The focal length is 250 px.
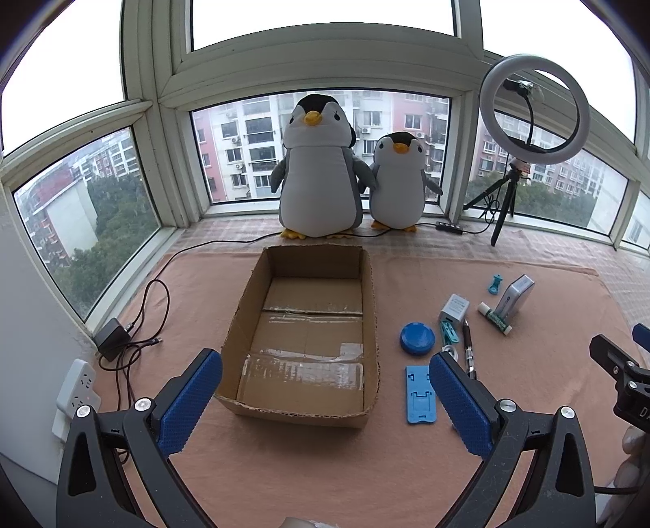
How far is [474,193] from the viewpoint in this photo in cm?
56.2

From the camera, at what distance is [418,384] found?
278 mm

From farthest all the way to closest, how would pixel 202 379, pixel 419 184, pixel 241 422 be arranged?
pixel 419 184
pixel 241 422
pixel 202 379

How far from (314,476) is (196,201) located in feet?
2.255

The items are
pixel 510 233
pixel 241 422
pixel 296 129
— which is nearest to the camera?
pixel 241 422

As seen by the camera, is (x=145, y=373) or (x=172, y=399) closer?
(x=172, y=399)

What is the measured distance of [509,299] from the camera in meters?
0.312

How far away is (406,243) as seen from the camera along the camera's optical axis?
0.512 metres

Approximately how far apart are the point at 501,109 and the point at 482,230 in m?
0.323

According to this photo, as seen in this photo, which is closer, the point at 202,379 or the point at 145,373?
the point at 202,379

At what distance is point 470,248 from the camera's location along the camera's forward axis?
0.496 m

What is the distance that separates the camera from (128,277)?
0.435m

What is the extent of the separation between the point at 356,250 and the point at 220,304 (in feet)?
0.808

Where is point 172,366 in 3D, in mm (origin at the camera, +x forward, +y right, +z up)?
(307, -233, -134)

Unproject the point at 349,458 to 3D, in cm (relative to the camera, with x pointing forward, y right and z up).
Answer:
(22.1, 2.4, -19.8)

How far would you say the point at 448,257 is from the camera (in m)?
0.475

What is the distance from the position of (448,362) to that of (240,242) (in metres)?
0.527

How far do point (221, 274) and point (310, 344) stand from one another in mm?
242

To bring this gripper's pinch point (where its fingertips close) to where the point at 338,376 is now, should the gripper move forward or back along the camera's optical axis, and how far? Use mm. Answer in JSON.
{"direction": "forward", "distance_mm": 164}

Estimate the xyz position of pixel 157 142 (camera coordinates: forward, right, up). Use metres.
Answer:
(0.447, -0.423, 0.337)

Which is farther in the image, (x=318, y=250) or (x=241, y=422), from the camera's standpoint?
(x=318, y=250)

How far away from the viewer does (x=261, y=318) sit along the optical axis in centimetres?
37.2

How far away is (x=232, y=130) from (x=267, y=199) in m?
0.219

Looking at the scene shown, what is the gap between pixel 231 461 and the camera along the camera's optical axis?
0.214 m

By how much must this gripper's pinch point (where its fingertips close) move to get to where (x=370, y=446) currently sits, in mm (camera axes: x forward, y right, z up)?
(99, 48, -154)

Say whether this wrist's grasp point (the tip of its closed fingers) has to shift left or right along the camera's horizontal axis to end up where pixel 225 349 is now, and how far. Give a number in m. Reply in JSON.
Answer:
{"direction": "left", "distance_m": 0.118}

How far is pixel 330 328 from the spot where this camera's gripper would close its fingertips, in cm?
22.6
